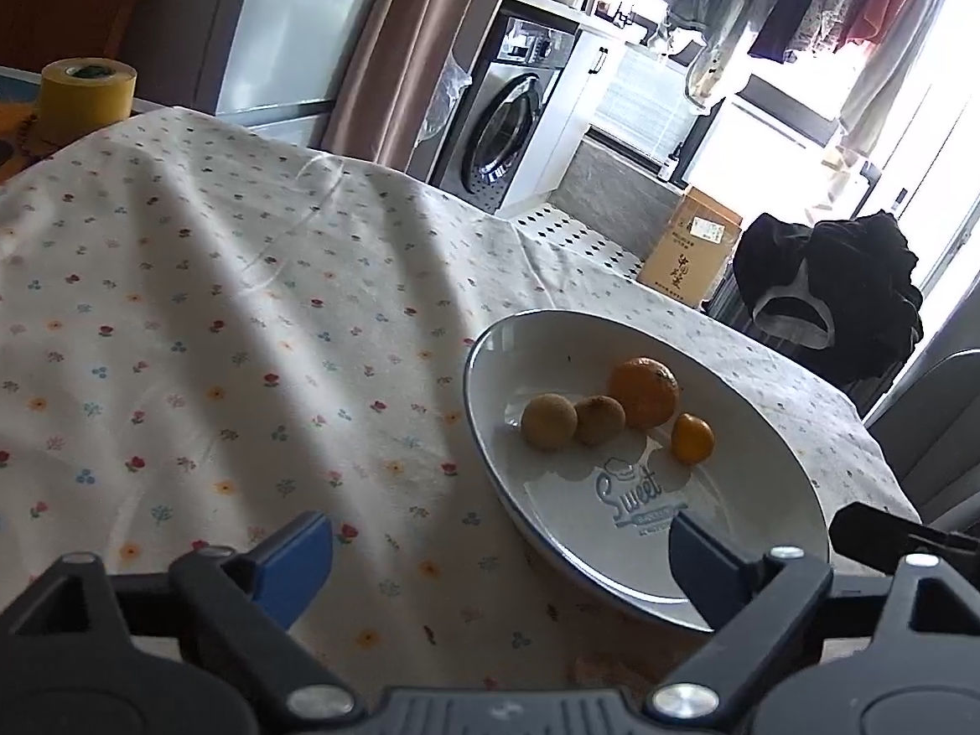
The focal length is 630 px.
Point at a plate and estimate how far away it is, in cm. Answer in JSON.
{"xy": [597, 509], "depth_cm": 28.4}
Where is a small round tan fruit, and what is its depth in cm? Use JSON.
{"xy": [546, 419], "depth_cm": 29.3}
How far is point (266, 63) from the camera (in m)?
0.875
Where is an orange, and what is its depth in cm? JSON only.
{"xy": [644, 385], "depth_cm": 33.3}
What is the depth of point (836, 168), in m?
1.820
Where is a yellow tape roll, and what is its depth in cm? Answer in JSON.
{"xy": [85, 94], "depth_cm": 33.8}
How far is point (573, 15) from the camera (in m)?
1.708
